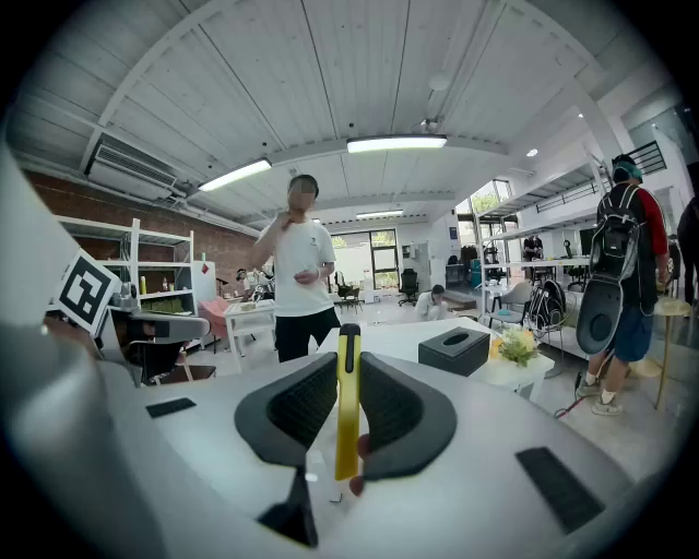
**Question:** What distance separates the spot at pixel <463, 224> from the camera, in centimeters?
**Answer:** 502.2 cm

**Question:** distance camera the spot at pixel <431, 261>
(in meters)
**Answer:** 5.072 m

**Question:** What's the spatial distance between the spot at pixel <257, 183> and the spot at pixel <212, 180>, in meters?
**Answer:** 1.048 m

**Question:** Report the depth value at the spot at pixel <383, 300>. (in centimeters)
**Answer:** 538.9 cm

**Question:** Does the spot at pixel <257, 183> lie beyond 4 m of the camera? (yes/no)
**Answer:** no

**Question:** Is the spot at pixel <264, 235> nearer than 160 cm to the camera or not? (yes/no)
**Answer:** yes

